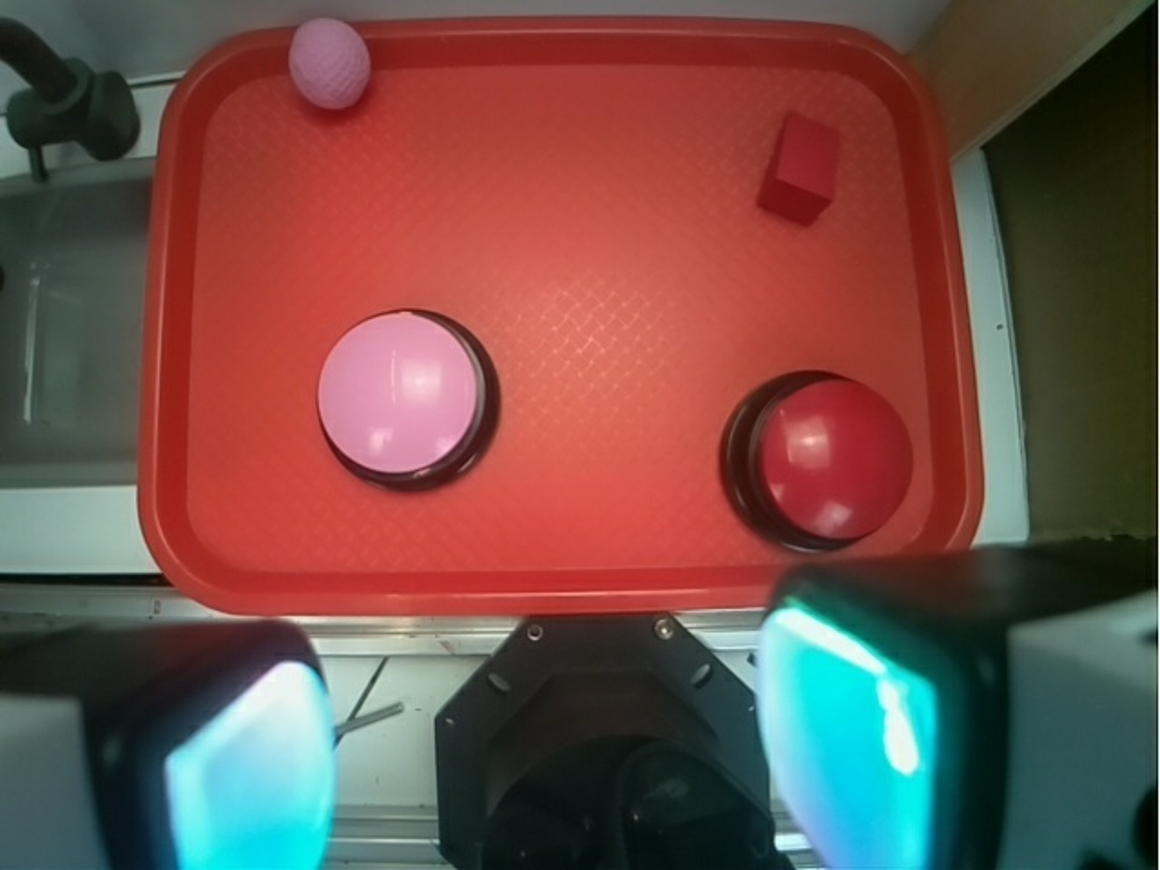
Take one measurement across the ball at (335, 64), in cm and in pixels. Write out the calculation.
Physical size ≈ 4.2 cm
Edges: (289, 64), (370, 64)
Size in pixels = 370 - 289 = 81 px
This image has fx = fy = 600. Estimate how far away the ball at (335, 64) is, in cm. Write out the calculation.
Depth = focal length * physical size / size in pixels = 600 * 4.2 / 81 = 31.1 cm
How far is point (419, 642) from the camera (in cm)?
29.6
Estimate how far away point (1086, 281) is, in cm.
26.3
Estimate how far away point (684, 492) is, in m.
0.296
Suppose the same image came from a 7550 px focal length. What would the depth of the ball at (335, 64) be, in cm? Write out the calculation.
Depth = focal length * physical size / size in pixels = 7550 * 4.2 / 81 = 391.5 cm
